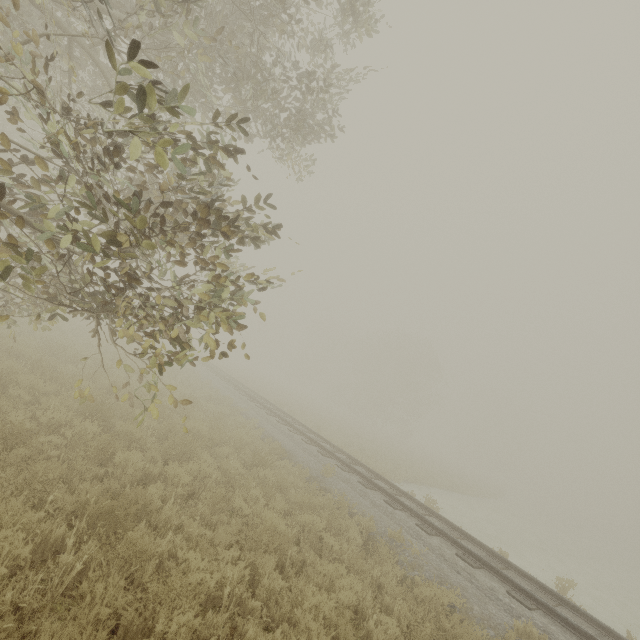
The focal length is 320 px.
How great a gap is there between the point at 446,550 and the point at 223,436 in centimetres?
688

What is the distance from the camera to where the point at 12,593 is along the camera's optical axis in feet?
9.62

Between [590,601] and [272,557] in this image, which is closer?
[272,557]

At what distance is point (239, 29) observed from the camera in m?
6.93

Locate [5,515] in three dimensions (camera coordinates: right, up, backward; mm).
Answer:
(-3273, -2034, -3330)

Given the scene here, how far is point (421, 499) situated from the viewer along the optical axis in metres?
17.2

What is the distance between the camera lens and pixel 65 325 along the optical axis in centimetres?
1708

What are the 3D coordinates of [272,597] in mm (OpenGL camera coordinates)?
(-665, -3885, -4480)

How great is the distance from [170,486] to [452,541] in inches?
291

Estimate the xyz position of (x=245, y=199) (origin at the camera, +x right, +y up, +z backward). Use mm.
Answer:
(-1120, 1811, -4809)

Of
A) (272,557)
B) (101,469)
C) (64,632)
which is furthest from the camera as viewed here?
(101,469)

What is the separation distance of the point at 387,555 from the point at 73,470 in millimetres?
6130

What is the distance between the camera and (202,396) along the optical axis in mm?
14984

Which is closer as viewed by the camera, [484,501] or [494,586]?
[494,586]

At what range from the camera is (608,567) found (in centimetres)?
2581

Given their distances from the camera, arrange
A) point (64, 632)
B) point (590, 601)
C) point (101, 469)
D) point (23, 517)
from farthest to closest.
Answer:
point (590, 601), point (101, 469), point (23, 517), point (64, 632)

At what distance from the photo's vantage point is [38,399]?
749cm

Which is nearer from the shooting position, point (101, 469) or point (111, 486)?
point (111, 486)

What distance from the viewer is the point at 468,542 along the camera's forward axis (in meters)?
9.69

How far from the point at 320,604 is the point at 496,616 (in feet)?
13.9

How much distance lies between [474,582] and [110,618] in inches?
291
